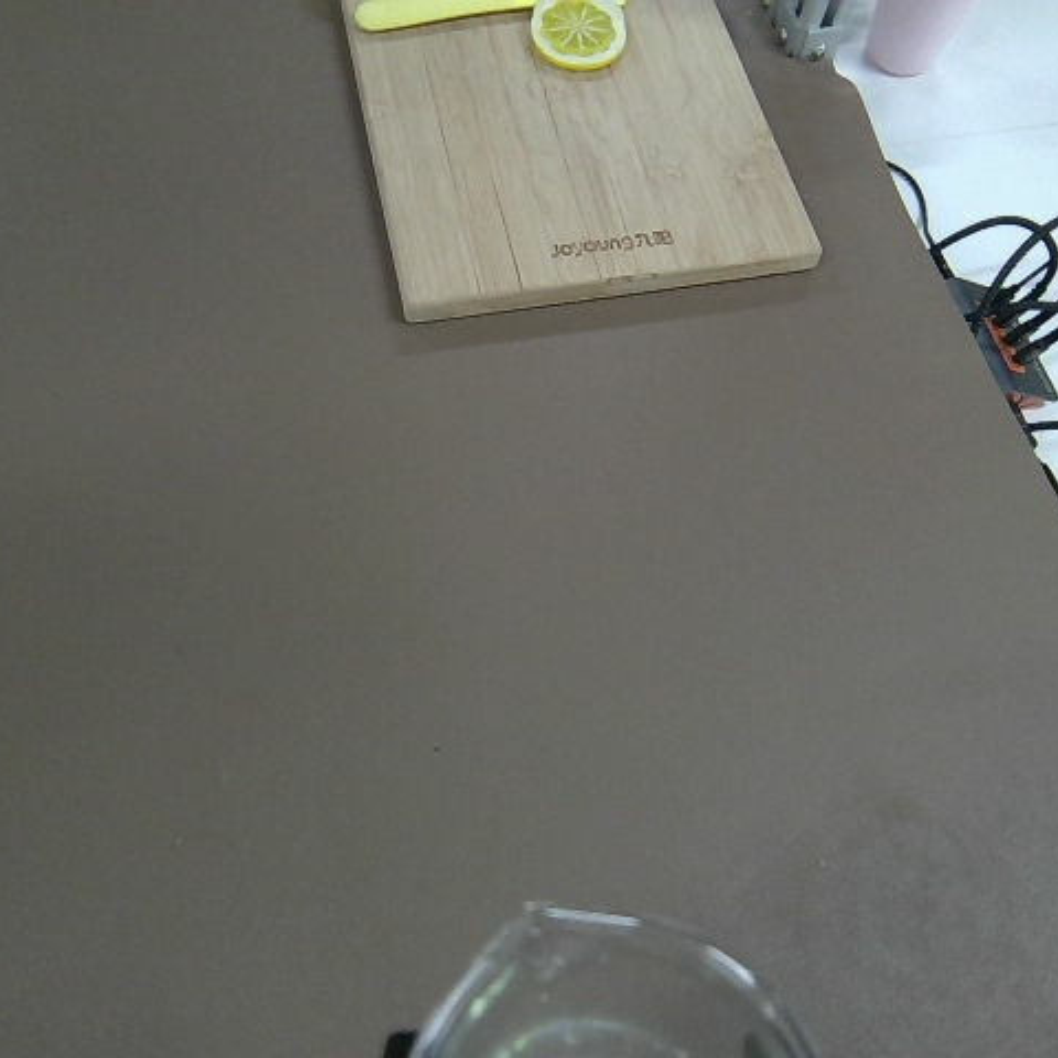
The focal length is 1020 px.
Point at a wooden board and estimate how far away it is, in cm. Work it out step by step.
Pixel: (536, 186)
Edge pixels: (375, 162), (759, 109)
Span in pixels = √((759 - 375)² + (162 - 109)²) = 388 px
True span ≈ 23.5 cm
Distance = focal length · true span / span in pixels = 1020 · 23.5 / 388 = 61.8 cm
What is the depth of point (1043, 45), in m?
0.847
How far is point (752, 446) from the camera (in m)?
0.535
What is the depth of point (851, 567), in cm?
50.8
